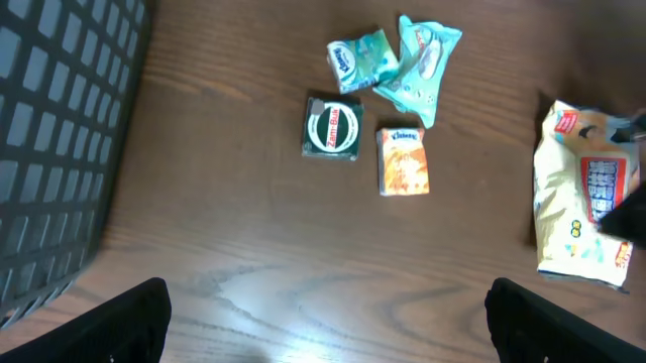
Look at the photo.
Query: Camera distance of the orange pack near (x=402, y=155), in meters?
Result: 0.357 meters.
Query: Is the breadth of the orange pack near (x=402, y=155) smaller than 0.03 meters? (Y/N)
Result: N.
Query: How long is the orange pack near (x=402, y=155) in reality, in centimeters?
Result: 7.3 centimeters.
